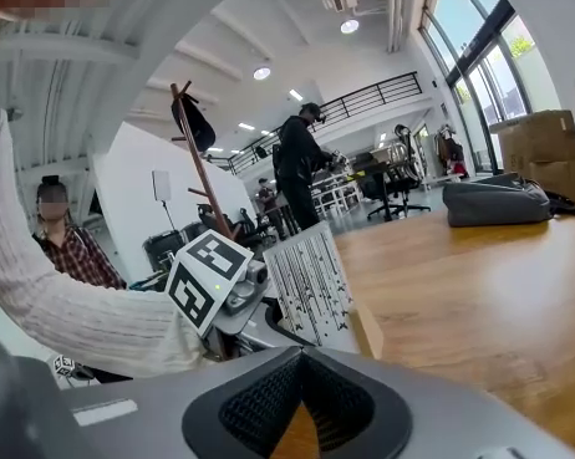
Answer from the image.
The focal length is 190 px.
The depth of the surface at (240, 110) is 535.1 centimeters.
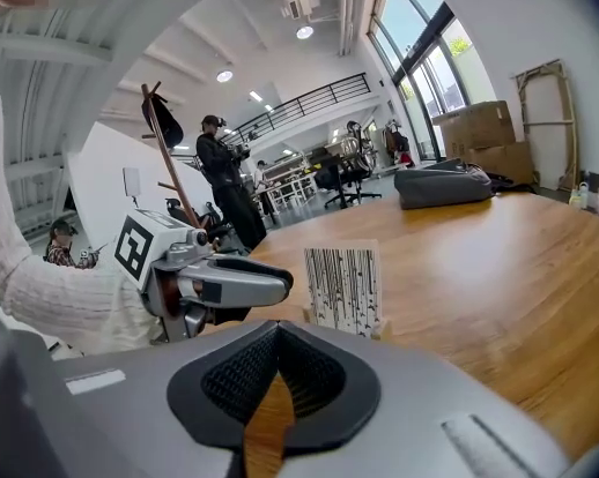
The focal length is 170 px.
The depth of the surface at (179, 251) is 15.3 centimeters.
